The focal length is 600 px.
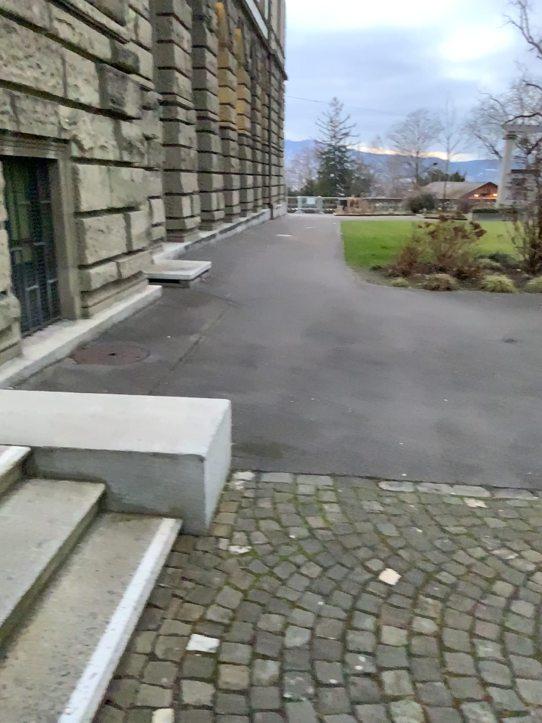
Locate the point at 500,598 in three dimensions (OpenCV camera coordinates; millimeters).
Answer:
(888, 947, 2318)

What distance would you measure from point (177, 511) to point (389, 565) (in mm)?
937

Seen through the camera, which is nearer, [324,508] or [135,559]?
[135,559]

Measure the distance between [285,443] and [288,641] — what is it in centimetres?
162

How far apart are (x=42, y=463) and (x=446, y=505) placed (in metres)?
1.94

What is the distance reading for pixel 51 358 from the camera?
4.95m

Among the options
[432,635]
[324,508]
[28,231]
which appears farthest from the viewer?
[28,231]

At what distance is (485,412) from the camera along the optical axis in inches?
168

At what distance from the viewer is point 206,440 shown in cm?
272

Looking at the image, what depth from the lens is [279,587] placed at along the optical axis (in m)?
2.36

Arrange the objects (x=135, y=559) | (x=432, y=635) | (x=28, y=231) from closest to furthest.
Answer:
(x=432, y=635), (x=135, y=559), (x=28, y=231)

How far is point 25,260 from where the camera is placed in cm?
481

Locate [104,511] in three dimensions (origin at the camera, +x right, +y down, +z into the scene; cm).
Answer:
(-73, 70, 267)

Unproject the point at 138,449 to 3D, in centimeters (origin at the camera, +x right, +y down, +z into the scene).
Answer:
(-57, 42, 261)

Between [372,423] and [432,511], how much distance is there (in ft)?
3.64

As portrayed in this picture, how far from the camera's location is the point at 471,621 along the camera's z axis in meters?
2.19

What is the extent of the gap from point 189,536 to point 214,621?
0.53m

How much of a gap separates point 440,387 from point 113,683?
3515mm

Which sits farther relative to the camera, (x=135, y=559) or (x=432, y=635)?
(x=135, y=559)

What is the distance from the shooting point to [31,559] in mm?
2117

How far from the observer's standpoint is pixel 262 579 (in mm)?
2404

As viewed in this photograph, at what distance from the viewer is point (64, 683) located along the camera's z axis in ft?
5.87
